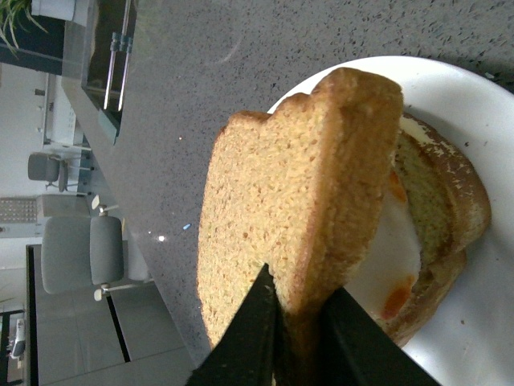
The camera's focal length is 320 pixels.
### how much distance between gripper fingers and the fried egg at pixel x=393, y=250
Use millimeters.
46 millimetres.

